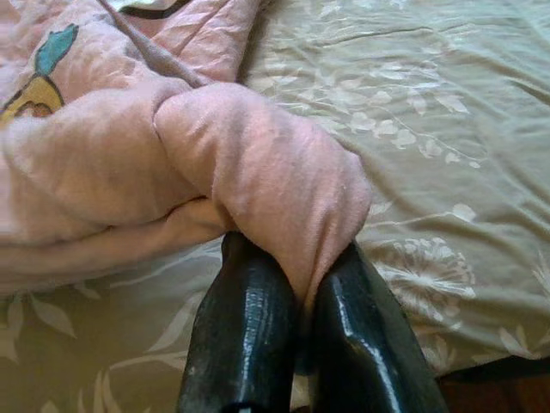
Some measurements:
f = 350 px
Input: The spot at pixel (180, 169) and the spot at pixel (160, 280): distance? Answer in inches. Just the number.
Output: 9.4
Input: Tell me if the spot at pixel (102, 55) is beyond 3.5 inches from the camera.
Output: Yes
Input: What's the camera depth reading for the spot at pixel (75, 308)? Answer in inches. Just the number.
Output: 11.1
Input: In terms of depth, which comes first from the camera: the spot at pixel (137, 17) or the spot at pixel (180, 169)?
Output: spot at pixel (180, 169)
Input: depth check: the spot at pixel (160, 280) beyond the spot at pixel (305, 81)?
Output: No
Input: Under 1.4 inches from the camera, the spot at pixel (116, 112)?
Output: No
Input: Measure the straight-line distance from the spot at pixel (137, 17) to the spot at pixel (75, 308). Answer in inches. Just the number.
Output: 12.1
